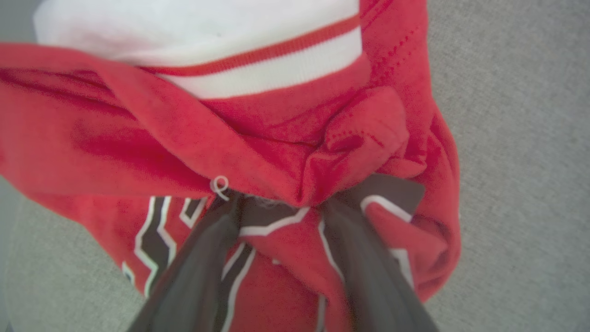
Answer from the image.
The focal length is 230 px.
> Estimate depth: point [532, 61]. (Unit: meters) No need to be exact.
0.10 meters
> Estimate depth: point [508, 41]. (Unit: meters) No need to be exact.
0.10 meters
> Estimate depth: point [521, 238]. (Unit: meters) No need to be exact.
0.11 meters
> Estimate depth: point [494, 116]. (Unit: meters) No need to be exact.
0.11 meters
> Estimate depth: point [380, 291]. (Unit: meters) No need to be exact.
0.06 meters
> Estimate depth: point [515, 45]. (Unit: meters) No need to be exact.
0.10 meters
